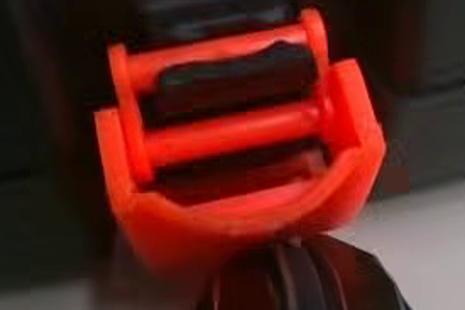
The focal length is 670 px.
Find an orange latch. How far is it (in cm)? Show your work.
Location: (185, 214)
Endpoints: (104, 166), (373, 116)
Span in the image = √((373 - 104)² + (166 - 116)²) = 274 px
Actual span ≈ 3.0 cm
Distance = focal length · actual span / span in the image = 670 · 3.0 / 274 = 7.3 cm
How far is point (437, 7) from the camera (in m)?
0.074
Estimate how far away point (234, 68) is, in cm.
7.5
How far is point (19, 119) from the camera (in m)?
0.076
